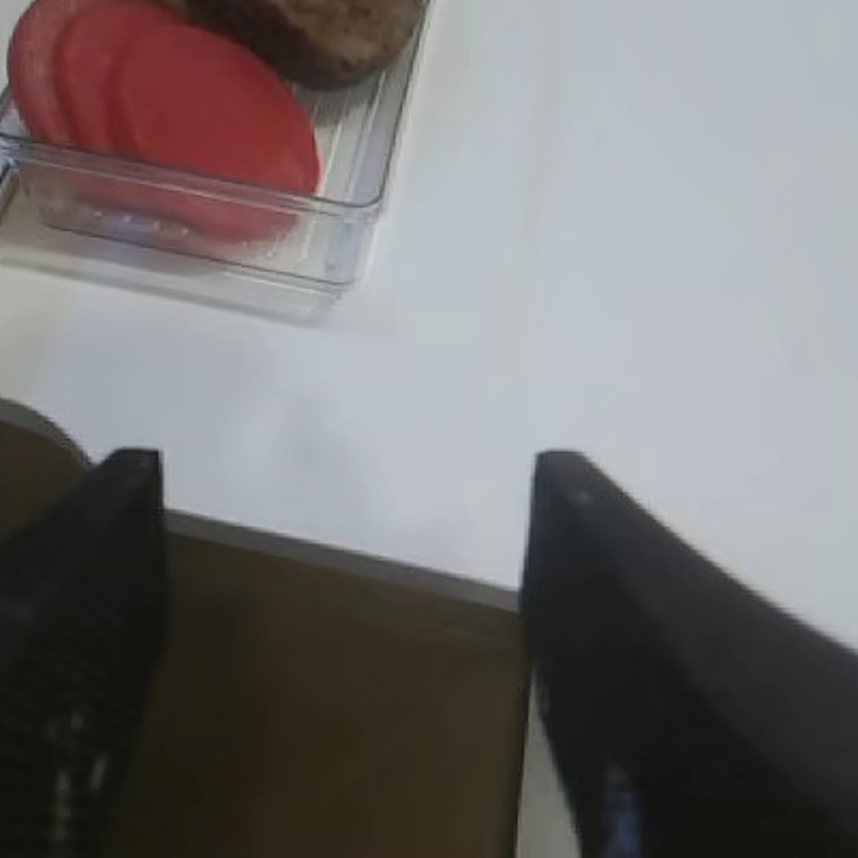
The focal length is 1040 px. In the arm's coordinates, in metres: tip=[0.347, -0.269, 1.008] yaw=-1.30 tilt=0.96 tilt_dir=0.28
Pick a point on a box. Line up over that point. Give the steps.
Box: pixel (225, 67)
Spot straight below the gripper: (353, 797)
Error right in the image ≈ -0.046 m
Error up in the image ≈ 0.242 m
Image right, in the arm's axes = (cos(yaw), sin(yaw)) = (cos(-1.30), sin(-1.30)) = (0.267, -0.964)
Image up, in the arm's axes = (-sin(yaw), cos(yaw)) = (0.964, 0.267)
Move = error right × image right + error up × image up = -0.046 × (0.267, -0.964) + 0.242 × (0.964, 0.267) = (0.221, 0.109) m
Goal = tip + move = (0.347, -0.269) + (0.221, 0.109) = (0.568, -0.160) m
Length of the move = √(0.221² + 0.109²) = 0.246 m
Lined up before moving (within 0.02 m)? 0.246 ≥ 0.02, so no
